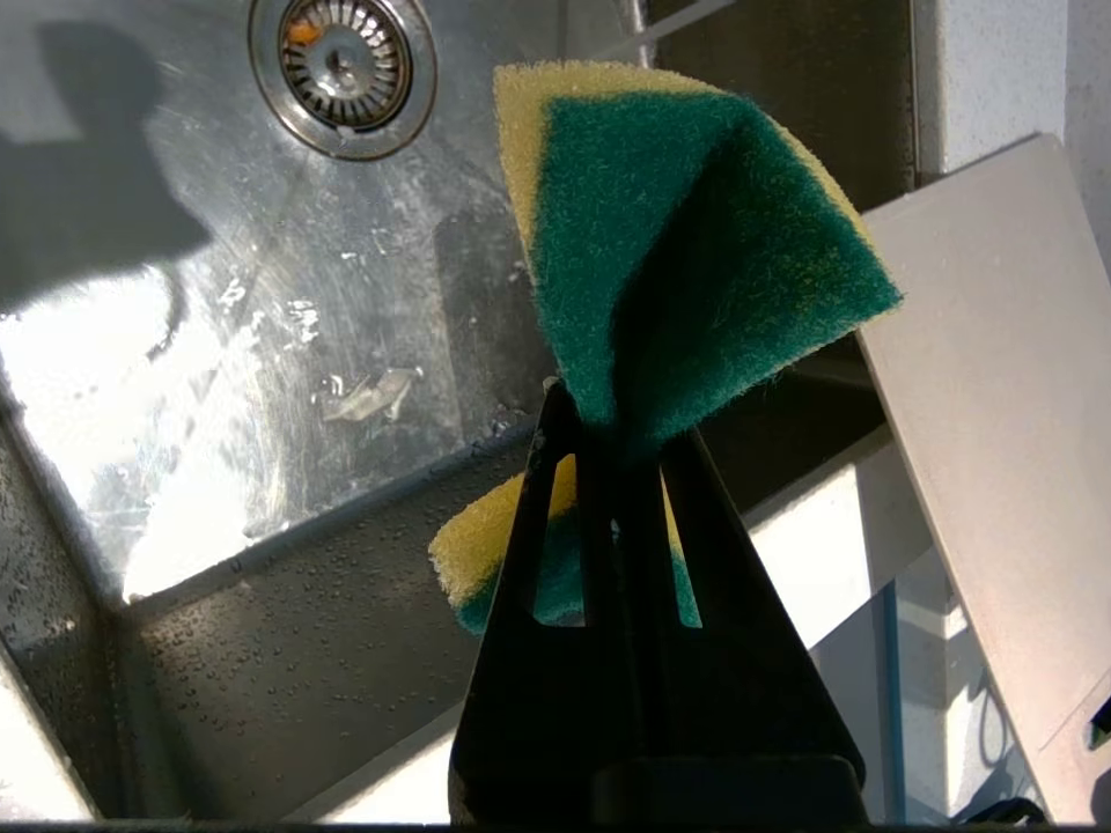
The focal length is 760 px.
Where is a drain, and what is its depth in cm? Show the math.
Pixel: (344, 50)
Edge pixels: (257, 79), (435, 79)
Apparent size = 435 - 257 = 178 px
True size ≈ 11.0 cm
Depth = focal length × true size / apparent size = 760 × 11.0 / 178 = 47.0 cm
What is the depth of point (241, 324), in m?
0.44
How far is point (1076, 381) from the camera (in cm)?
46.1
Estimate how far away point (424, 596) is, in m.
0.40
